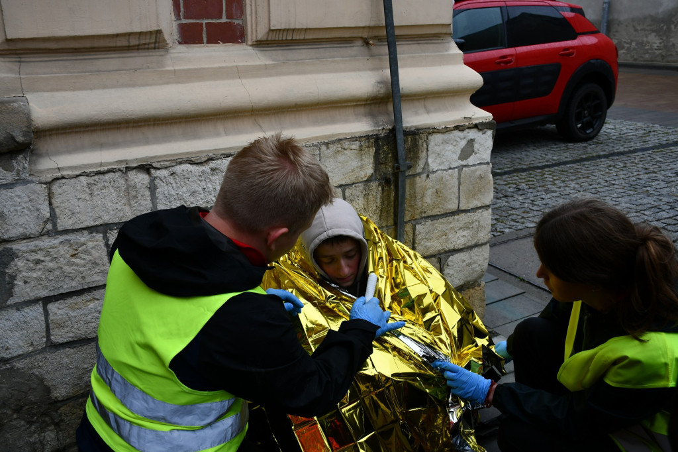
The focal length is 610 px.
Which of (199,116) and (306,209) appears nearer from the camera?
(306,209)

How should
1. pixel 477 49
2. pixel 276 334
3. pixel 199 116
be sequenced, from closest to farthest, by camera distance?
1. pixel 276 334
2. pixel 199 116
3. pixel 477 49

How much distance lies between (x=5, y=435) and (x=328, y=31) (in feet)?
6.89

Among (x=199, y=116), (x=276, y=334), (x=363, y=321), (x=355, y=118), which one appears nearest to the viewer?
(x=276, y=334)

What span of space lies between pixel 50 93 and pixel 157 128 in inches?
15.7

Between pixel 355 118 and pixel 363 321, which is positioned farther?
pixel 355 118

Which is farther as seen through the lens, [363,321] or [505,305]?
[505,305]

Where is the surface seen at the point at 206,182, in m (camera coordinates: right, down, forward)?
(-0.54, -0.18, 2.49)

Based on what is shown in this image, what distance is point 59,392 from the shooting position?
92.7 inches

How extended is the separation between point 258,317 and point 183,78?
4.62 ft

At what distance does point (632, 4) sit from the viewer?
1444 centimetres

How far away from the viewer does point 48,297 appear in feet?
7.35

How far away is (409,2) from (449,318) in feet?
4.95

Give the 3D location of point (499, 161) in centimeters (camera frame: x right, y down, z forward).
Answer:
(189, -76, 712)

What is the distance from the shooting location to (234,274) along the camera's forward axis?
4.46ft

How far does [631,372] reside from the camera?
1634 millimetres

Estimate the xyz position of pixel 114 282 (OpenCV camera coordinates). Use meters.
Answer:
(-0.55, 0.14, 1.50)

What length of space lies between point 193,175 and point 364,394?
1.12 metres

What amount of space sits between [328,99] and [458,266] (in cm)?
127

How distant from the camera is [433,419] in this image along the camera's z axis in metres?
2.07

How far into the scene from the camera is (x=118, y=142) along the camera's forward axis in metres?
2.31

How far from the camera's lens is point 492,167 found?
6.86 m

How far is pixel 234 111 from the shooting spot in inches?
98.7
